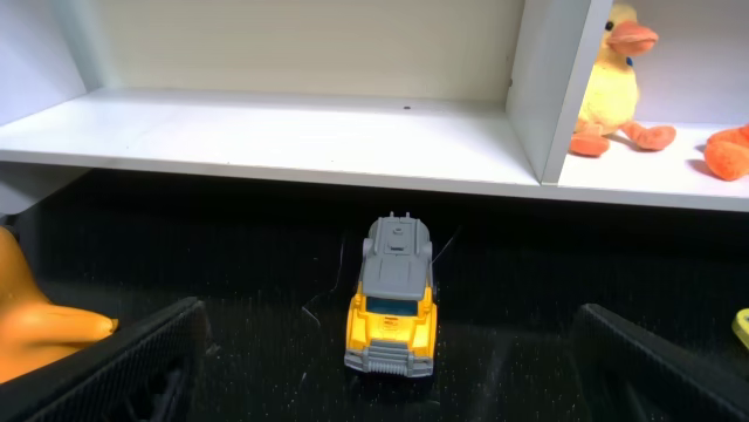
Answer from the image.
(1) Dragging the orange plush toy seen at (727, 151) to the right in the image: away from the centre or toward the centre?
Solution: away from the centre
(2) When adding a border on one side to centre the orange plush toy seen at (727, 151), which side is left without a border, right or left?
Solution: left
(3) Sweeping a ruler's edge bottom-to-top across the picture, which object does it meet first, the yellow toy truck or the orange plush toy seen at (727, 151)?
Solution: the yellow toy truck
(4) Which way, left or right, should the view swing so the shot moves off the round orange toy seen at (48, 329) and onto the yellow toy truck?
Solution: right
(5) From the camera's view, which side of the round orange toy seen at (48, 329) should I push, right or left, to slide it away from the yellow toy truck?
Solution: right
